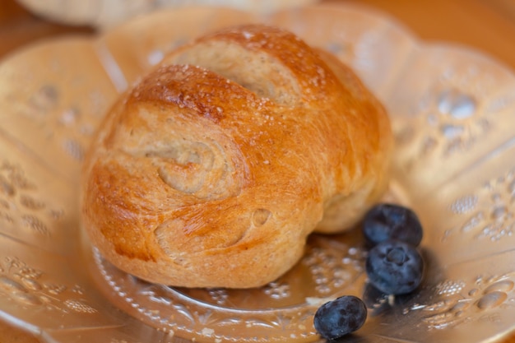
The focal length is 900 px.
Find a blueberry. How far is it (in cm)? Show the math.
Pixel: (394, 267)
Edge pixels: (367, 258), (422, 275)
Size in pixels = √((422 - 367)² + (275 - 258)²) = 58 px
Actual size ≈ 1.5 cm
Depth = focal length × actual size / size in pixels = 900 × 1.5 / 58 = 23.3 cm
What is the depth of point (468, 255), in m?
0.24
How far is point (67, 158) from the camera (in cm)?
28.3
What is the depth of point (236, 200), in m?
0.23
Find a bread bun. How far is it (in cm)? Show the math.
Pixel: (232, 160)
Edge pixels: (86, 227), (375, 99)
Size in pixels = √((375 - 86)² + (227 - 99)²) = 316 px
Actual size ≈ 8.3 cm
Depth = focal length × actual size / size in pixels = 900 × 8.3 / 316 = 23.6 cm
